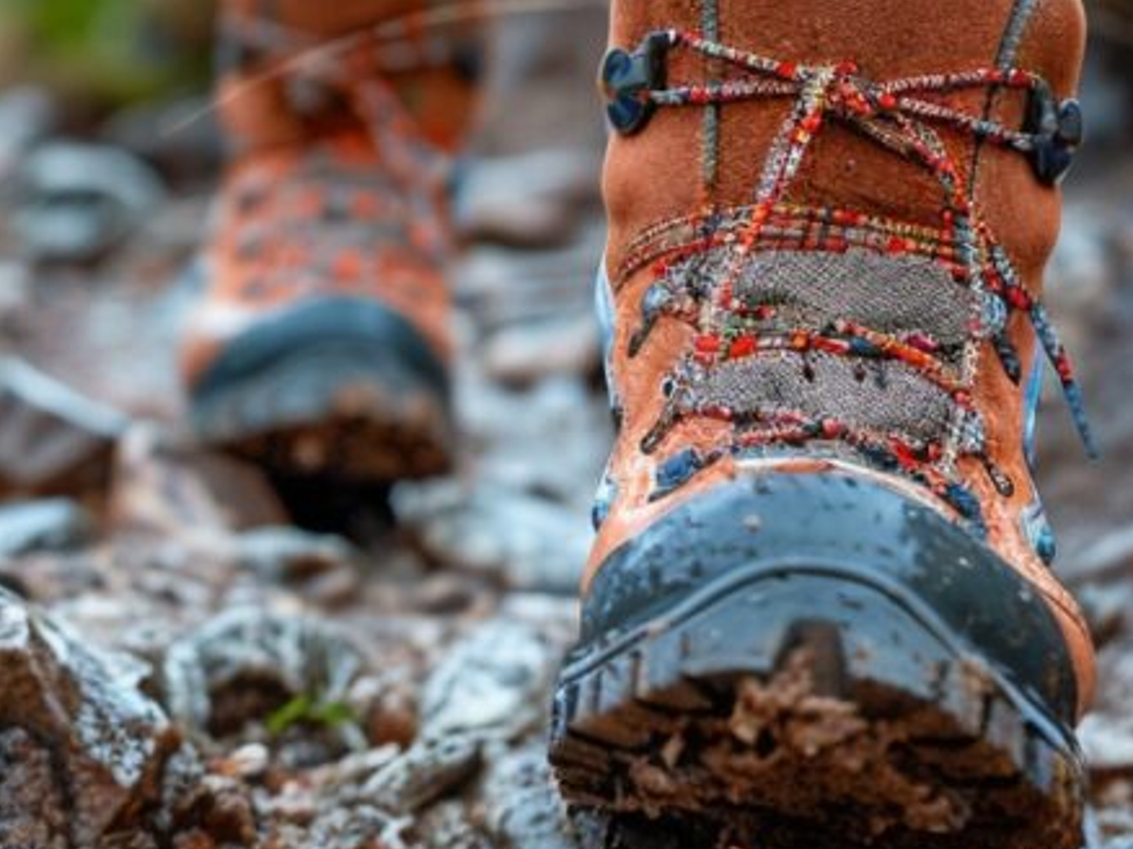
(1) What is the true 3D distance from the brown hiking boot at pixel column 831, row 394 to the boot sole at pixel column 813, row 736? Roughly is fine. Spell it out.
Solution: Ten centimetres
(2) how far away is the brown hiking boot at pixel column 831, row 394 from the camera in this shot
Roughly is fine. Spell it out.
Solution: Sixty-six centimetres
